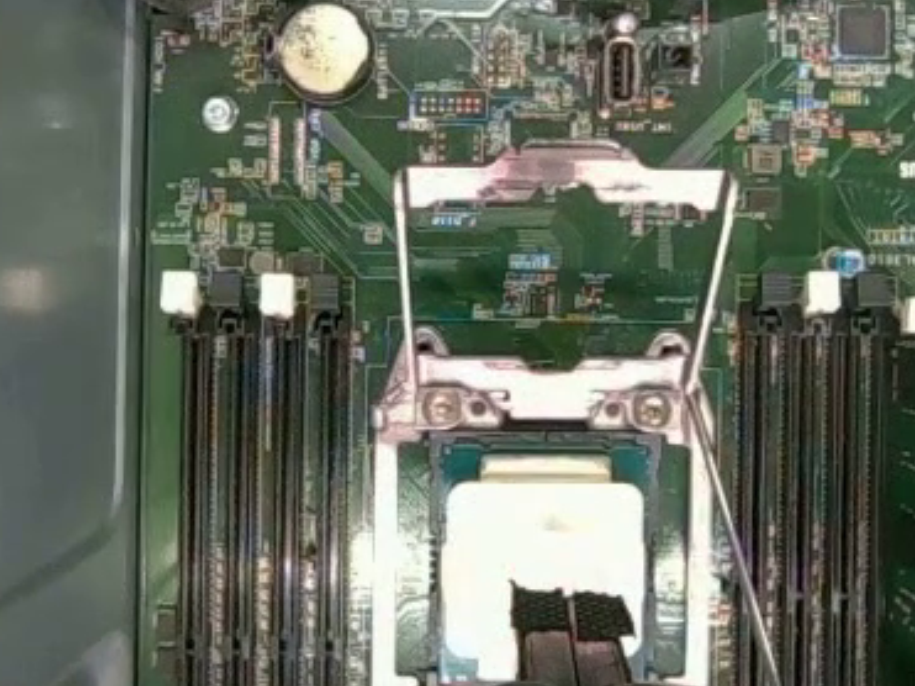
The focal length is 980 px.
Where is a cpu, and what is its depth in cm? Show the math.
Position in the image: (561, 539)
Edges: (440, 568), (647, 568)
Size in the image = 647 - 440 = 207 px
Actual size ≈ 4.6 cm
Depth = focal length · actual size / size in the image = 980 · 4.6 / 207 = 21.8 cm
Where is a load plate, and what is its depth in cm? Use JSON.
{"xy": [566, 235], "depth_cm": 22.6}
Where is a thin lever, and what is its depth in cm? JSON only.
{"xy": [746, 573], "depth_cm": 22.3}
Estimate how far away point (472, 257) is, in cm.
22.5
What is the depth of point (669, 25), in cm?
22.7
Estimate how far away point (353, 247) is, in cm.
22.4
